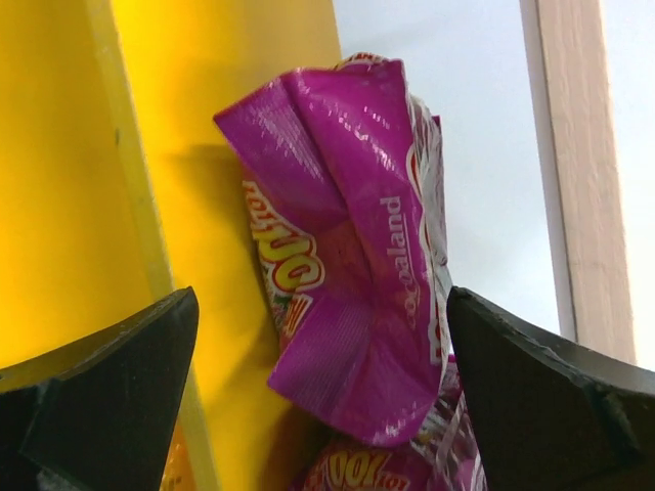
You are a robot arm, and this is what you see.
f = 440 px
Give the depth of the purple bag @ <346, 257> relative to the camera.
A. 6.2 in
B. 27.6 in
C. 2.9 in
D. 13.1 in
A

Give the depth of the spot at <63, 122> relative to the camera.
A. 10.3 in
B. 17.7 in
A

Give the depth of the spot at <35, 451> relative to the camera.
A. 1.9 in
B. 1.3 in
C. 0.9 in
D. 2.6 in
D

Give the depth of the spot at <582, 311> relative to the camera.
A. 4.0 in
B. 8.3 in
A

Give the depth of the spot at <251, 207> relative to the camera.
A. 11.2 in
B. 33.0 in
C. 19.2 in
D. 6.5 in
D

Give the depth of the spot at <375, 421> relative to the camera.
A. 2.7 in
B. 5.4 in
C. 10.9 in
B

